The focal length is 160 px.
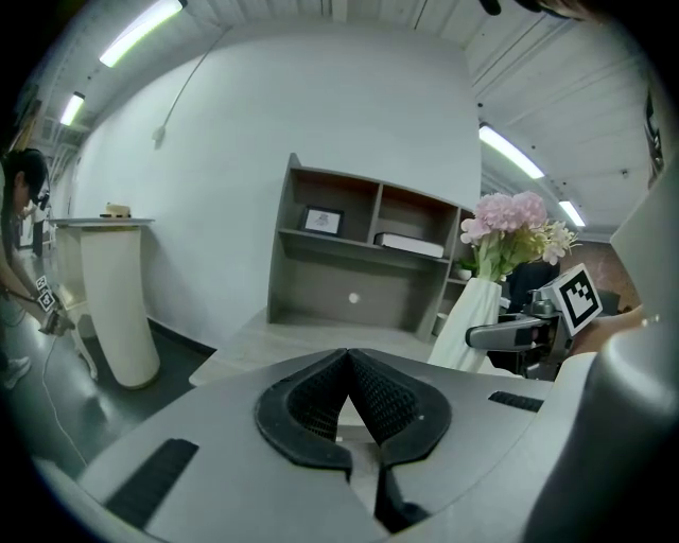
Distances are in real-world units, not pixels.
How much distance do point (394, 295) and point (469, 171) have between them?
738 millimetres

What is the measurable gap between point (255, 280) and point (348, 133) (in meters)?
0.765

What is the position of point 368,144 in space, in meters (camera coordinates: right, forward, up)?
(0.115, 0.573, 0.544)

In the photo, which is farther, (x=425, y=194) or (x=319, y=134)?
(x=319, y=134)

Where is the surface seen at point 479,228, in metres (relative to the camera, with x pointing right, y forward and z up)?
(0.181, 0.170, 0.058)

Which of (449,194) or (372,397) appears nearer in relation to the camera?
(372,397)

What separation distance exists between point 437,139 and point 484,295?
0.828m

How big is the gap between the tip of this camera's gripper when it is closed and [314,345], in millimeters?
424

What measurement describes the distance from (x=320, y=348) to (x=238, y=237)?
57.7 cm

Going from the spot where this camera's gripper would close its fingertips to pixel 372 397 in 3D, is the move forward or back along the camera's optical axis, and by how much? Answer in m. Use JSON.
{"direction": "back", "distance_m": 0.035}

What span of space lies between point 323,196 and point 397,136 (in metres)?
0.445

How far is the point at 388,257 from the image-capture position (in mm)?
641

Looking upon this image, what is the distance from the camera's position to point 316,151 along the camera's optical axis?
0.573 m

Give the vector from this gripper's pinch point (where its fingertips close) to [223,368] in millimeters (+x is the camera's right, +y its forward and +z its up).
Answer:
(-290, 187, -177)

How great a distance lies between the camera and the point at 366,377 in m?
0.083

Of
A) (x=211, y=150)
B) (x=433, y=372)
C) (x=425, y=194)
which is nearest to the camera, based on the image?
(x=433, y=372)

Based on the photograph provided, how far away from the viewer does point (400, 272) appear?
656 mm

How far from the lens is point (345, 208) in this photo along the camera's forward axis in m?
0.613

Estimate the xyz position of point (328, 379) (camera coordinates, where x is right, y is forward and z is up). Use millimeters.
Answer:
(-8, 84, -63)

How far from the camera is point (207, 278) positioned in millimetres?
657

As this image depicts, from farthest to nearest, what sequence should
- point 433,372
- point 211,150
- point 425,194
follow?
1. point 211,150
2. point 425,194
3. point 433,372

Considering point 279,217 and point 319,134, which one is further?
point 319,134

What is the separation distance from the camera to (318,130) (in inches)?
21.79

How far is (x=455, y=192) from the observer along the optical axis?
616 mm

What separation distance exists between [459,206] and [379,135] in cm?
45.4

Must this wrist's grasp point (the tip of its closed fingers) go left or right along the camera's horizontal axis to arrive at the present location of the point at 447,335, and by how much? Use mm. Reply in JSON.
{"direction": "right", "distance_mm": 141}

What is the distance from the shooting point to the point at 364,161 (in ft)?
1.929
